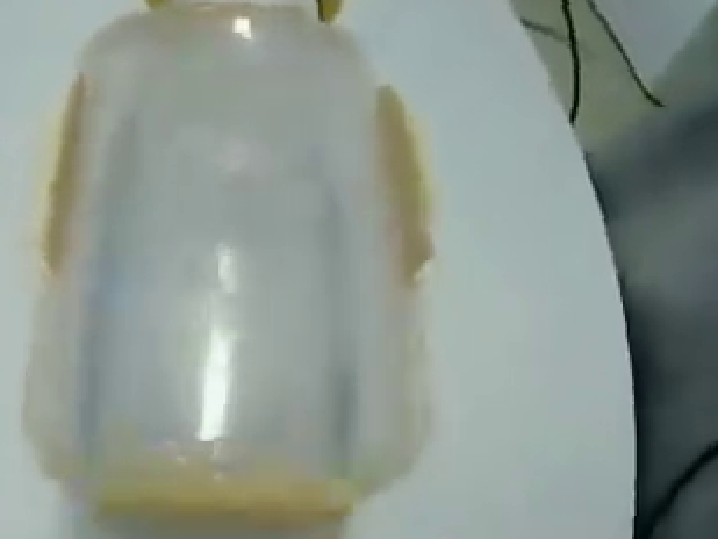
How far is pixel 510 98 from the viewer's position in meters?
0.314

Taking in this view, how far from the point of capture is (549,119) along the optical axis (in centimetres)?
32.0

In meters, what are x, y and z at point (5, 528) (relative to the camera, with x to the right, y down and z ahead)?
(-0.130, 0.098, 0.131)

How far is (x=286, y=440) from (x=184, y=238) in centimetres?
9.7

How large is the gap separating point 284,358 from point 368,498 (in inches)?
2.63

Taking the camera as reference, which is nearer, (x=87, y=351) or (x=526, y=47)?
(x=87, y=351)

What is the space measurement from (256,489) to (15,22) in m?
0.319

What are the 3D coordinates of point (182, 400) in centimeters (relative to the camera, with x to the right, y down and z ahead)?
(-6.7, 5.1, 17.5)

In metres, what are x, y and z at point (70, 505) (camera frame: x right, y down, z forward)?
(-0.105, 0.088, 0.145)

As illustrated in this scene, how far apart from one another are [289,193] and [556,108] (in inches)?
8.95

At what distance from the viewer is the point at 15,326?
0.165m

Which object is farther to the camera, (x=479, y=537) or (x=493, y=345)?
(x=493, y=345)

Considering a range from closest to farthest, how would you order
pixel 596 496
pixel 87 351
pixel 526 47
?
pixel 87 351, pixel 596 496, pixel 526 47

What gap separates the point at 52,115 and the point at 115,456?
0.179 metres

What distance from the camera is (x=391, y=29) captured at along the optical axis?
1.016 ft

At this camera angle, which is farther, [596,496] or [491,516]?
[596,496]

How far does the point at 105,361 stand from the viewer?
0.172 m

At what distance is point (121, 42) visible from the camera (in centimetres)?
24.5

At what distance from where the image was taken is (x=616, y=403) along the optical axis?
243 mm

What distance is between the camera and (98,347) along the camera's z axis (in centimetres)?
17.3

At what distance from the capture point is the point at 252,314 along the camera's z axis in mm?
198

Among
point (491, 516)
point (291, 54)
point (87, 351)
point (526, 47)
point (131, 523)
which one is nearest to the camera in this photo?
point (131, 523)

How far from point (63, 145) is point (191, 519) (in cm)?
18.6
